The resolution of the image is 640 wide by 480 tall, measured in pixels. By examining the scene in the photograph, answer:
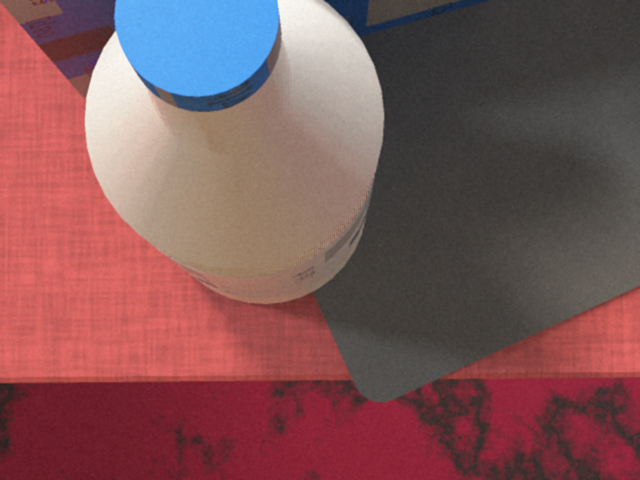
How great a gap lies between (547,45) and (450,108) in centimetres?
4.3

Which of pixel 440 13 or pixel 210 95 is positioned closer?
pixel 210 95

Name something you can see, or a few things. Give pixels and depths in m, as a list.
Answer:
- bottle (238, 138): 0.342 m

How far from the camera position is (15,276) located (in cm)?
59.1

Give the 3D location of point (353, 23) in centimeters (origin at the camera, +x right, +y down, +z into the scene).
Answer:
(1.2, -7.7, 57.0)

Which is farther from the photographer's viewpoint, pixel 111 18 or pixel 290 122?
pixel 111 18

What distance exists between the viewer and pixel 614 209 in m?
0.590

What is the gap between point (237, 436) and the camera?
1420 millimetres

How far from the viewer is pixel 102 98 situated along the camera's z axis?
391 mm

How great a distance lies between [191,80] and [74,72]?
244mm

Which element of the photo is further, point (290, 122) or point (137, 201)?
point (137, 201)

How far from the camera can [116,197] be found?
0.399m

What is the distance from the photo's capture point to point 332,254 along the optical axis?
1.562 feet

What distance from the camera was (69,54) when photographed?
50.1 centimetres

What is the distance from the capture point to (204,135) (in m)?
0.335

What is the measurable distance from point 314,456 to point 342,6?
919 millimetres

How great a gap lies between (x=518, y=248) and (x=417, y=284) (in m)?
0.040

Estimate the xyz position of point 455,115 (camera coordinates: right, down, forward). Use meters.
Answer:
(0.050, -0.046, 0.593)
